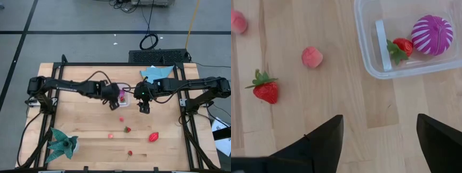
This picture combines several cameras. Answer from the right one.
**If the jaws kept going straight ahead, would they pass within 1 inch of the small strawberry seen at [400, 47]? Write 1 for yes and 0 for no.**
0

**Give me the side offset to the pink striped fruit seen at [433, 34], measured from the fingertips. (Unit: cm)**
Right by 8.2 centimetres.

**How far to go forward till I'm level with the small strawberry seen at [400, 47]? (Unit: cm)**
About 14.9 centimetres.

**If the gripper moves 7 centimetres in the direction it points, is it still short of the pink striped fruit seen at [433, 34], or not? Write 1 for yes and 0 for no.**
1

